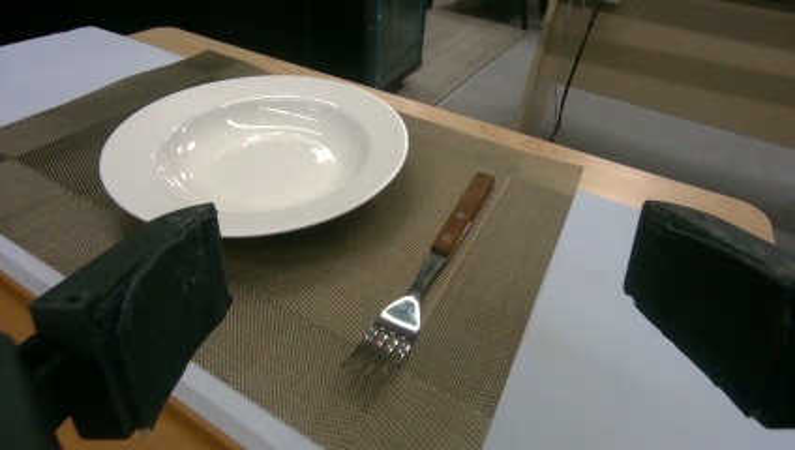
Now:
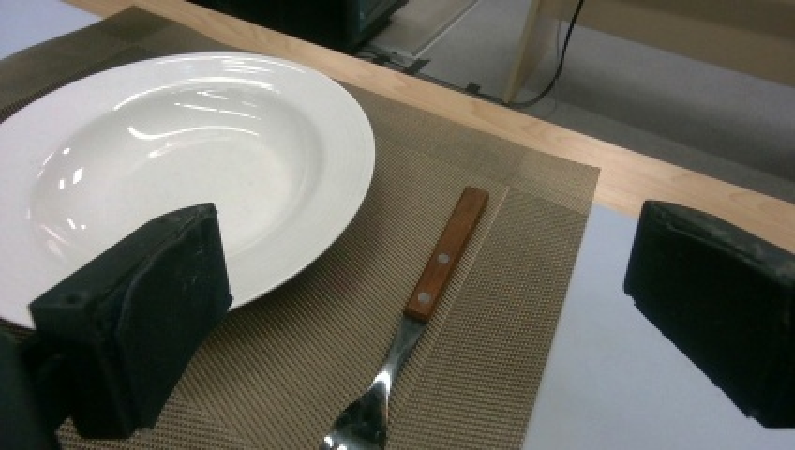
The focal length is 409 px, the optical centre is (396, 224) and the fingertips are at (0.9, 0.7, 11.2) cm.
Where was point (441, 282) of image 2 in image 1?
[459, 229]
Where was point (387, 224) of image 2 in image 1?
[416, 196]
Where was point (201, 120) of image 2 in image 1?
[279, 121]
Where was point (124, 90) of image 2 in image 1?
[225, 96]
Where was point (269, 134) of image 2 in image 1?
[327, 133]
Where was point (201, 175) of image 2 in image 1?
[276, 156]
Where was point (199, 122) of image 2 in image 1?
[278, 122]
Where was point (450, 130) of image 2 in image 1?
[463, 139]
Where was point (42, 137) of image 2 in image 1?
[167, 119]
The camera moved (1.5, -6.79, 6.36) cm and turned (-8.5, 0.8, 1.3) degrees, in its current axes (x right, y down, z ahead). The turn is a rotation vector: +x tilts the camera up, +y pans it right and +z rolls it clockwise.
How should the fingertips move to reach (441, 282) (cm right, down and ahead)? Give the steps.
Same point in image 1: (459, 229)
Lens distortion: small
Without the rotation = (459, 229) rotated by (8.5, -0.8, -1.3) degrees = (453, 167)
Disparity in y = 167 - 282 = -115 px
Pixels from centre = 167 - 224 = -57 px
Depth = (focal length * move down - pixels from centre * move ahead) / disparity = (409 * (-6.79) - (-57) * 6.36) / (-115) = (-2777.11 - (-362.52)) / (-115) = -2414.59 / (-115) = 21.0 cm
Right of the camera = (x - centre x) * depth / focal length = (441 - 396) * 21.0 / 409 = 2.3 cm
Down from the camera = (y - centre y) * depth / focal length = (282 - 224) * 21.0 / 409 = 3.0 cm
From the fingertips = (right, down, depth) - fingertips = (2.3, 3.0, 21.0) - (0.9, 0.7, 11.2) = (1.4, 2.3, 9.8) cm
Between the fingers? no
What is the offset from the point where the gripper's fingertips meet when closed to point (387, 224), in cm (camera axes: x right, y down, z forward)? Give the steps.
Same point in image 1: (416, 196)
Lens distortion: small
Without the rotation = (416, 196) rotated by (8.5, -0.8, -1.3) degrees = (409, 134)
Disparity in y = 134 - 224 = -90 px
Pixels from centre = 134 - 224 = -90 px
Depth = (focal length * move down - pixels from centre * move ahead) / disparity = (409 * (-6.79) - (-90) * 6.36) / (-90) = (-2777.11 - (-572.4)) / (-90) = -2204.71 / (-90) = 24.5 cm
Right of the camera = (x - centre x) * depth / focal length = (387 - 396) * 24.5 / 409 = -0.5 cm
Down from the camera = (y - centre y) * depth / focal length = (224 - 224) * 24.5 / 409 = 0.0 cm
From the fingertips = (right, down, depth) - fingertips = (-0.5, 0.0, 24.5) - (0.9, 0.7, 11.2) = (-1.4, -0.7, 13.3) cm
Between the fingers? no
